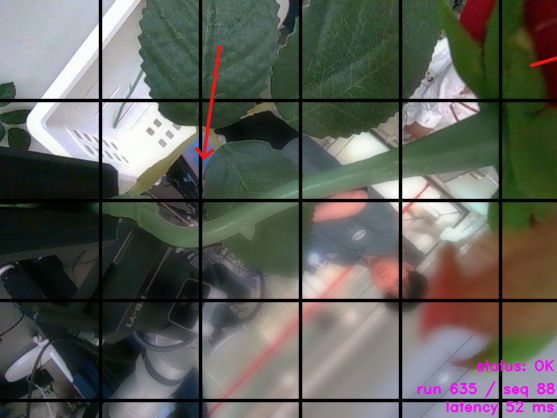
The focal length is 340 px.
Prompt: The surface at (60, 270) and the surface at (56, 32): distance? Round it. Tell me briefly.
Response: Roughly 7 feet.

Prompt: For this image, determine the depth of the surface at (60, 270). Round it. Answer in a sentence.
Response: The camera is 7 feet from the surface at (60, 270).

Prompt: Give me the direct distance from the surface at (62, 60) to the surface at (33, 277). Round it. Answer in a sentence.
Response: I get 6 feet.

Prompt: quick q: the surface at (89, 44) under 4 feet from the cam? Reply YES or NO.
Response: YES

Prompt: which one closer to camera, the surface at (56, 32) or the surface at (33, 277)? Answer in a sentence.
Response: The surface at (56, 32) sits closer.

